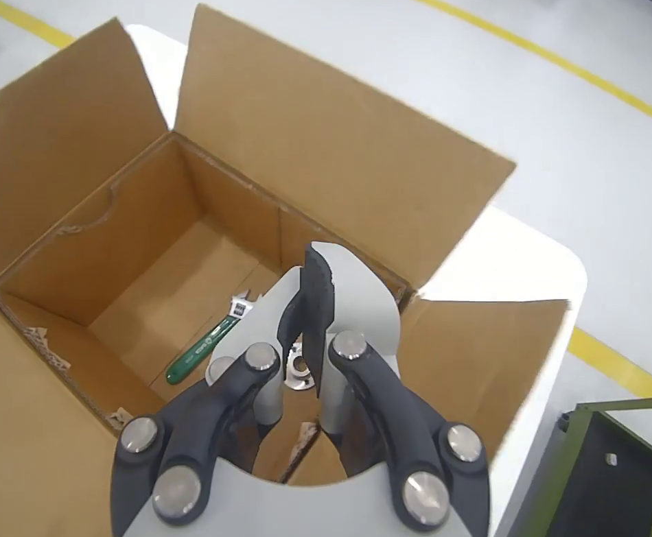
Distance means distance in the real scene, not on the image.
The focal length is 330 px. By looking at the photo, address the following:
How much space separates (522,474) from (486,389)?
1.036 m

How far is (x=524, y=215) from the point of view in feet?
4.224

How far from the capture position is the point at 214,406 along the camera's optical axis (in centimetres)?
7.2

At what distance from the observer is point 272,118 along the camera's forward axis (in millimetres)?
282

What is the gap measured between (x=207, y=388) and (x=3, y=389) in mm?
261

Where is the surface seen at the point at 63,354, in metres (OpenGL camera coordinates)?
(-0.237, -0.078, -0.276)

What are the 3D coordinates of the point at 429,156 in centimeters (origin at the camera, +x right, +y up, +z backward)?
(7.7, 8.5, -25.1)

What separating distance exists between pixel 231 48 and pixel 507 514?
1.204 metres

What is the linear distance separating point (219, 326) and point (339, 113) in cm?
27.7

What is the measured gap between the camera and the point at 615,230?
51.13 inches

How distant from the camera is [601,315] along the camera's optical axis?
3.760 feet

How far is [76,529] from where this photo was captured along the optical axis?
7.19 inches

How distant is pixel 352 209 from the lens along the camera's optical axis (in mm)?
290

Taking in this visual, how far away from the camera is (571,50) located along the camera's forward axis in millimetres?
1763

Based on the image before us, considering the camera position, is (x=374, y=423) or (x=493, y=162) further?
(x=493, y=162)

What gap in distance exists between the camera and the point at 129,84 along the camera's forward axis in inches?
11.31

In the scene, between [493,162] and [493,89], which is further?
[493,89]

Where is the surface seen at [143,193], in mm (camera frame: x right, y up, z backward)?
(-214, 87, -366)

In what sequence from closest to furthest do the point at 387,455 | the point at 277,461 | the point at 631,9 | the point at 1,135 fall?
1. the point at 387,455
2. the point at 1,135
3. the point at 277,461
4. the point at 631,9

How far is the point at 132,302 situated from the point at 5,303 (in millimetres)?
155

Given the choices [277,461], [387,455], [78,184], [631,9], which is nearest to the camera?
[387,455]

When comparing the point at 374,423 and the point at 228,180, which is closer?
the point at 374,423

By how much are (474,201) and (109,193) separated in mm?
356
